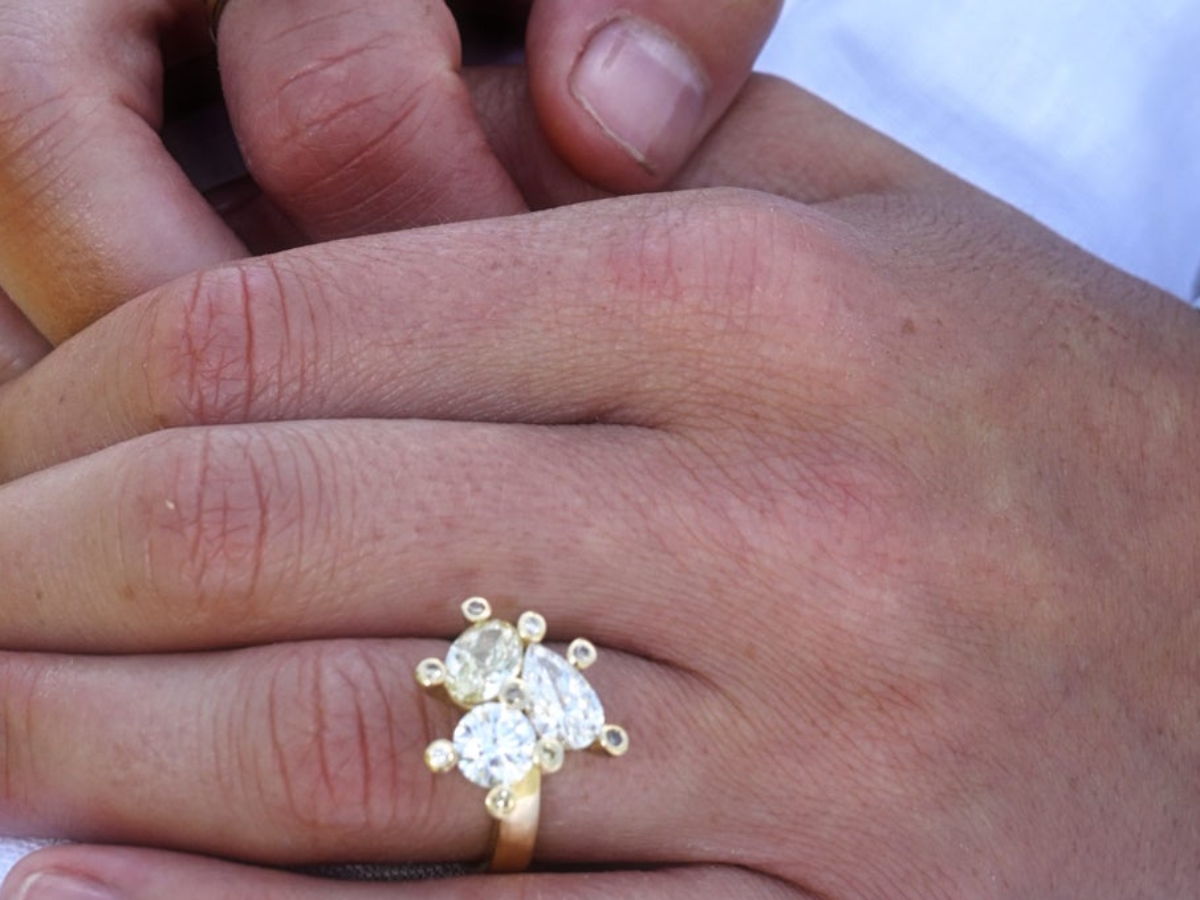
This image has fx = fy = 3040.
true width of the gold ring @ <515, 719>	0.021 meters
